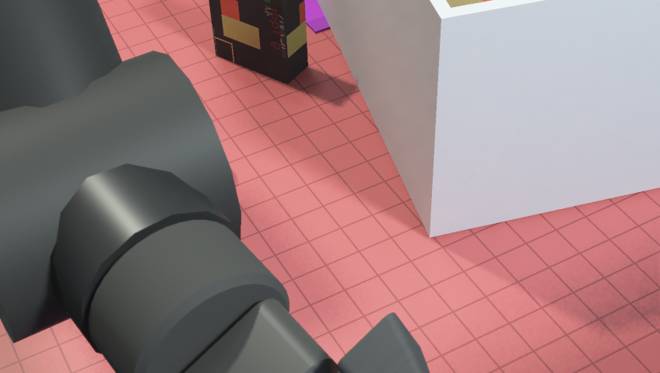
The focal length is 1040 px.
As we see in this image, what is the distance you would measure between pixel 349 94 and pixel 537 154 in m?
0.188

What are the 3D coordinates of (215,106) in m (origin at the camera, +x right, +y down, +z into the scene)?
(-0.086, -0.060, 0.785)

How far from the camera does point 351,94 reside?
79.2cm

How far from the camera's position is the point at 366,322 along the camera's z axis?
0.630m

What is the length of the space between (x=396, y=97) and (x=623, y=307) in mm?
197

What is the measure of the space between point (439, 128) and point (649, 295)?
0.168 m

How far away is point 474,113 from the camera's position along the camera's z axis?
614mm

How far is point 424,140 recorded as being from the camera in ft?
2.106

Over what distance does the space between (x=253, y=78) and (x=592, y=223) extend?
285mm

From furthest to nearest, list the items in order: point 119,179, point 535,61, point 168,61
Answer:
1. point 535,61
2. point 168,61
3. point 119,179

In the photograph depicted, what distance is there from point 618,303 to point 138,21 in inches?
18.16

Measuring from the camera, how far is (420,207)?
2.245 ft

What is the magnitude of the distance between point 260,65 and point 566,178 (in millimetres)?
262

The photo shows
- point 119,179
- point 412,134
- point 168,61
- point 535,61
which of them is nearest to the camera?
point 119,179

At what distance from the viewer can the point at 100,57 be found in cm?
45.6

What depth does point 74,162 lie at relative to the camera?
0.420m

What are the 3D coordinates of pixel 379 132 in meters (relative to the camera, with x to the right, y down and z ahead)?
(0.036, -0.039, 0.758)

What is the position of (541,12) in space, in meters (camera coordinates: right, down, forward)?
(0.117, -0.097, 0.576)

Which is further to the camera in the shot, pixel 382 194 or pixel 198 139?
pixel 382 194

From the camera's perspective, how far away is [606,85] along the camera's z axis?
627 mm

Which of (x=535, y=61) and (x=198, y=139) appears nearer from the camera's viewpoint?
(x=198, y=139)

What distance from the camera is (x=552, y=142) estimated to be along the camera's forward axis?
0.648 meters
